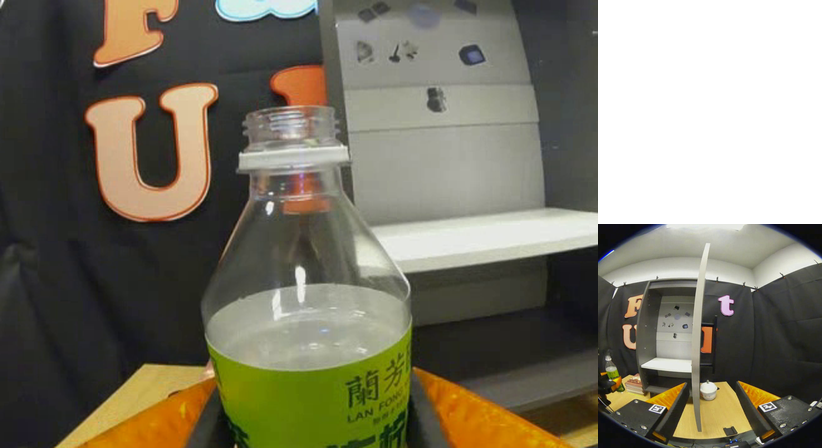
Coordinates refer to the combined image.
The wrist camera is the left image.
The grey cabinet seen at (584, 117) and the spot at pixel (589, 138): distance? (in centimetres) Reply in plain English.
Straight-line distance, the grey cabinet seen at (584, 117) to the spot at pixel (589, 138): 3.8 centimeters.

Which is nearer in depth, the spot at pixel (60, 50) or the grey cabinet seen at (584, 117)? Answer in a sentence.
In this photo, of the spot at pixel (60, 50) and the grey cabinet seen at (584, 117), the one closer to the camera is the grey cabinet seen at (584, 117).

Which of the two, the spot at pixel (501, 156) or the spot at pixel (19, 321), is further from the camera? Answer in a sentence.
Looking at the spot at pixel (501, 156) and the spot at pixel (19, 321), the one further back is the spot at pixel (19, 321).

In this image, which is closer: the spot at pixel (576, 301) or the spot at pixel (414, 49)? Answer in a sentence.
Measured from the camera, the closer of the spot at pixel (576, 301) and the spot at pixel (414, 49) is the spot at pixel (576, 301).

Need depth of the spot at pixel (532, 239) from the camera. (in centimetres) Answer in a sentence.
From where the picture was taken, the spot at pixel (532, 239) is about 36.2 centimeters away.

